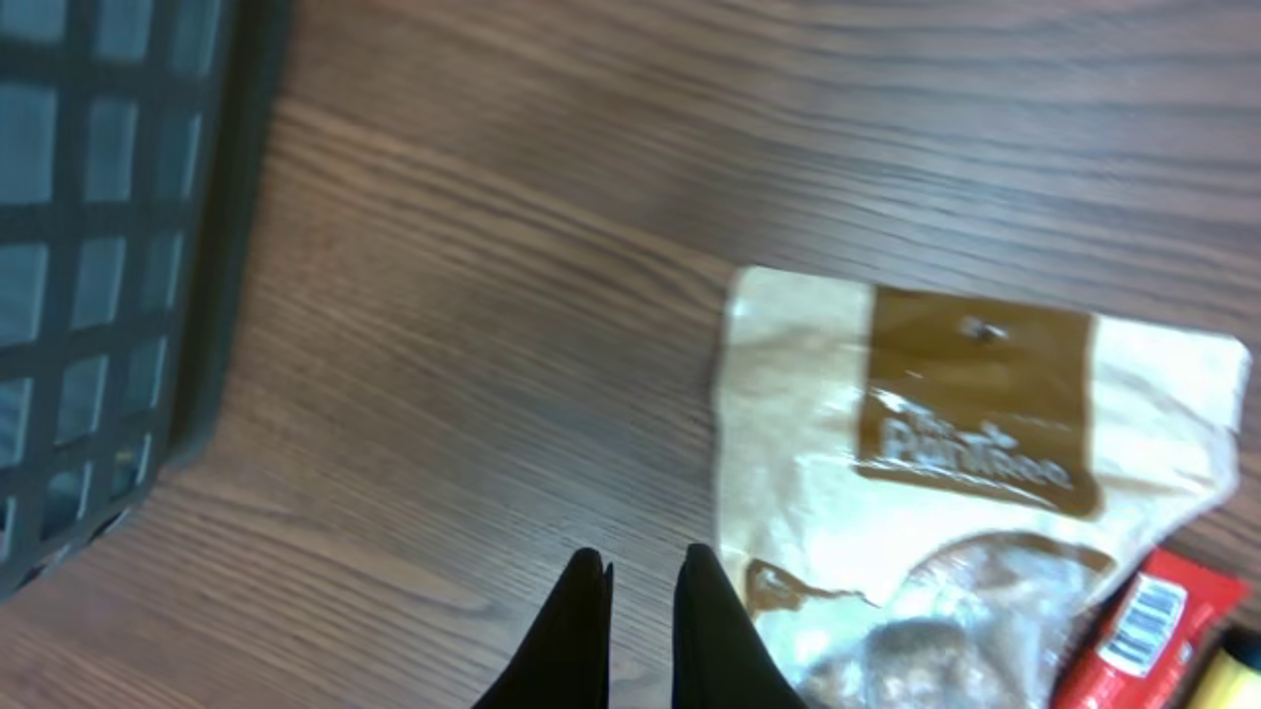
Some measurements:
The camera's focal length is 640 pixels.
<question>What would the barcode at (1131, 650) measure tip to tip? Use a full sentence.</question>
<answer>Physically, the barcode at (1131, 650) is about 3.2cm in length.</answer>
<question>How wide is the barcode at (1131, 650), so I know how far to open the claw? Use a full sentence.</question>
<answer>In reality, the barcode at (1131, 650) is 1.7cm wide.</answer>
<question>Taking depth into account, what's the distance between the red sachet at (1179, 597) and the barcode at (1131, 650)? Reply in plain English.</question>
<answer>Straight-line distance, the red sachet at (1179, 597) to the barcode at (1131, 650): 2.3cm.</answer>
